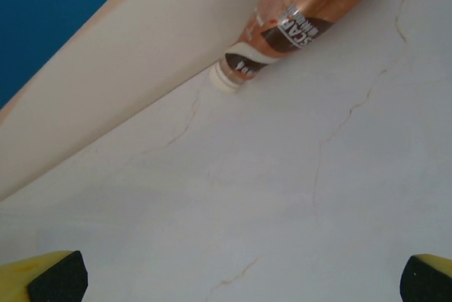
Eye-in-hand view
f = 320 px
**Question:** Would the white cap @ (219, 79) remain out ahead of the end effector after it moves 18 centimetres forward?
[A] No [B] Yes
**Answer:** [B]

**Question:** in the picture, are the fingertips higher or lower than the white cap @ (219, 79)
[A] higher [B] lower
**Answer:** [B]

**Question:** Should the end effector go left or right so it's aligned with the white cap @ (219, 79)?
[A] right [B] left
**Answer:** [B]

